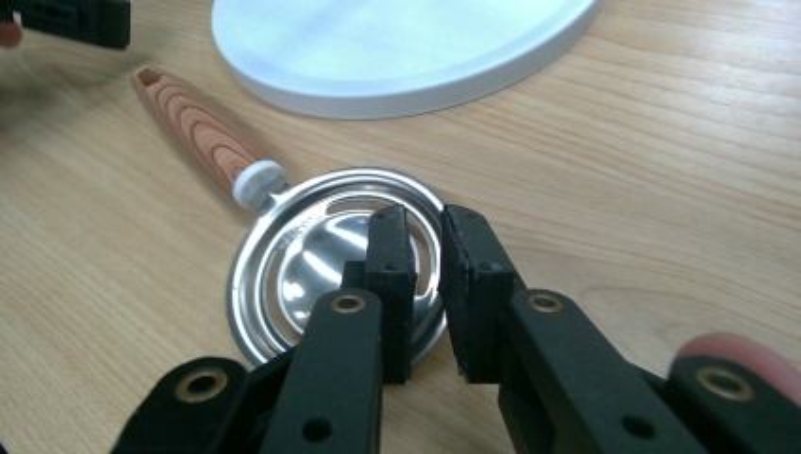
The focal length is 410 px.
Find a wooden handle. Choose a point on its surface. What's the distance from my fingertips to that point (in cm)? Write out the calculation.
Where the fingertips would meet: at (432, 250), depth ~ 11.2 cm
Wooden handle: at (216, 142), depth ~ 15.9 cm
Ahead = object depth - fingertip depth = 15.9 - 11.2 = 4.7 cm
Right of the fingertips ~ -8.0 cm
Down from the fingertips ~ -3.9 cm
Straight-line distance = sqrt(ahead**2 + right**2 + down**2) = sqrt(4.7**2 + (-8.0)**2 + (-3.9)**2) = 10.1 cm
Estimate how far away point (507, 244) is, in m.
0.13
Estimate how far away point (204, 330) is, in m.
0.13
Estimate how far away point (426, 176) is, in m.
0.15
